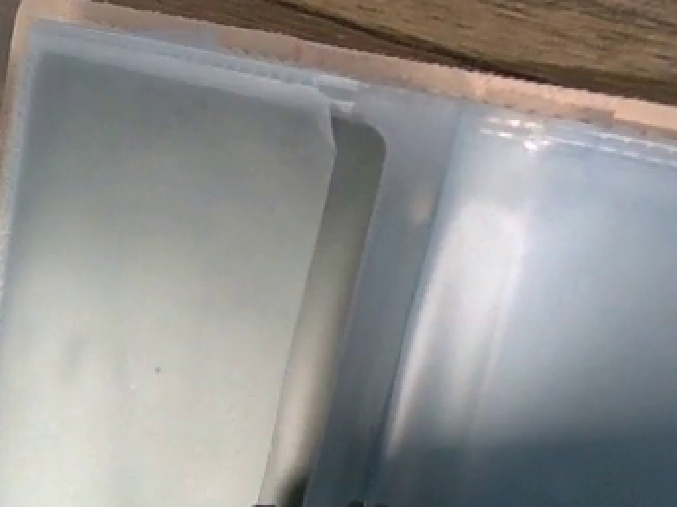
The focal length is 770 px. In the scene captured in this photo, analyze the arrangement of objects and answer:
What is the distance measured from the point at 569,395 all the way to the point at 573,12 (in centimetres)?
4.2

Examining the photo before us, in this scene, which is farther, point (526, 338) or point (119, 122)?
point (119, 122)

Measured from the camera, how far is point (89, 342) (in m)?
0.11

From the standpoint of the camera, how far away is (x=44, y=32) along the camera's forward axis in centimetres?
10.9

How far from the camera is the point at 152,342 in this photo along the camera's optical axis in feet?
0.34

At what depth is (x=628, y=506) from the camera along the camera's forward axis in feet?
0.25

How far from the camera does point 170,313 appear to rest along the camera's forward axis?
0.330 ft

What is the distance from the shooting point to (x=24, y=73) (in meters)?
0.11

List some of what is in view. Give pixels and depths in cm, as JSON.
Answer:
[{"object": "thin pocket leaf", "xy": [331, 297], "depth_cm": 9.0}]

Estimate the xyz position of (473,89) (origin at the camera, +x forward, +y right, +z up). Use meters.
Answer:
(0.087, 0.015, 0.018)

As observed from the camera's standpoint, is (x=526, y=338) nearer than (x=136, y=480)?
Yes

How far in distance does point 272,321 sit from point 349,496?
2.3cm

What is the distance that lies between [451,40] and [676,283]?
3.9 centimetres

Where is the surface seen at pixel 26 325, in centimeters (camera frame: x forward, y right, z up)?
(11.3, -4.7, -1.1)

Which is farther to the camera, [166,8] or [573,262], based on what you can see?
[166,8]

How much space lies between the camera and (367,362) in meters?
0.09

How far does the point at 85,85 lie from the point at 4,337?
0.04 metres

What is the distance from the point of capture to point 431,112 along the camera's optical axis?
0.09 meters
